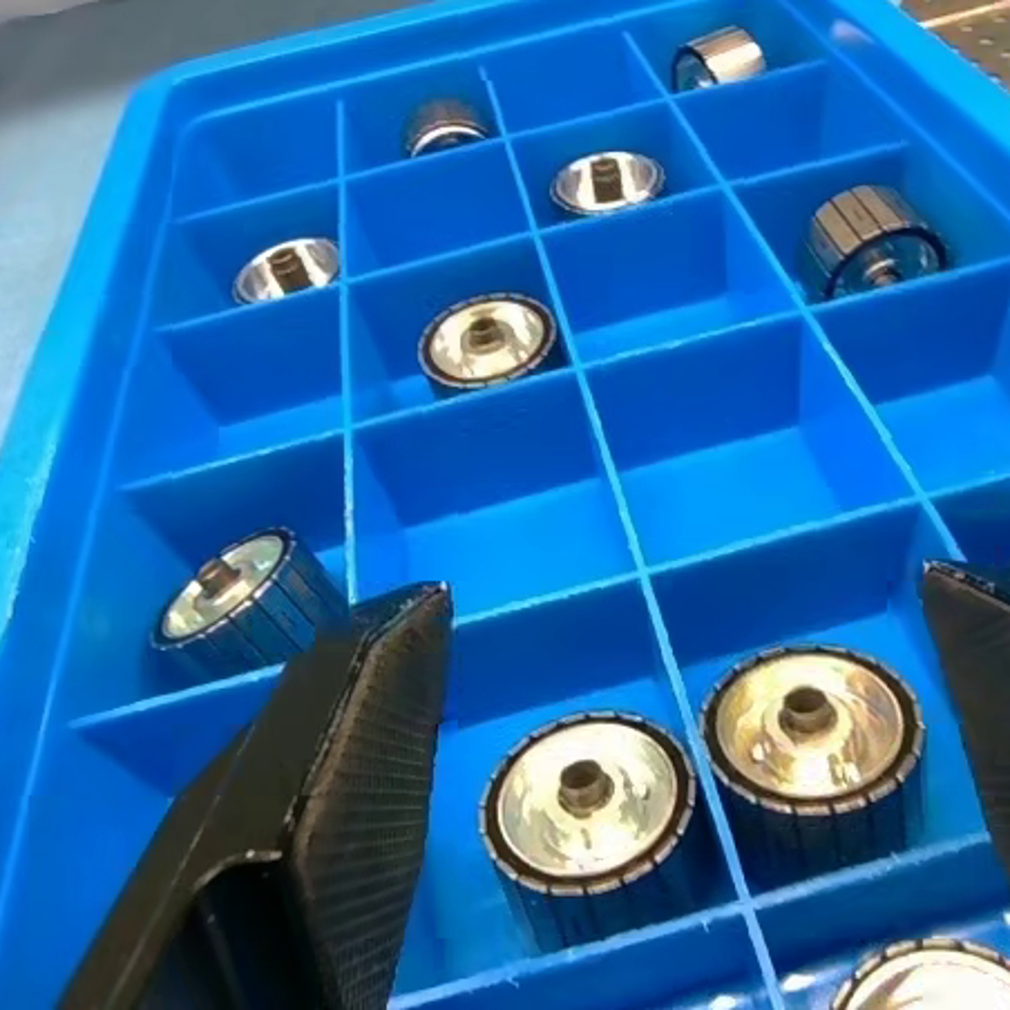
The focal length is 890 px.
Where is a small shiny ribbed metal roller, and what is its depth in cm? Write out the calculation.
Location: (865, 240)
Endpoints: (800, 255), (923, 222)
Size in pixels = √((923 − 800)² + (255 − 222)²) = 127 px
Actual size ≈ 3.2 cm
Depth = focal length × actual size ÷ size in pixels = 890 × 3.2 ÷ 127 = 22.4 cm
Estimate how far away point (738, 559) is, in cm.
16.4
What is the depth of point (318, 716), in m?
0.073
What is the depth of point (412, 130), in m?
0.309
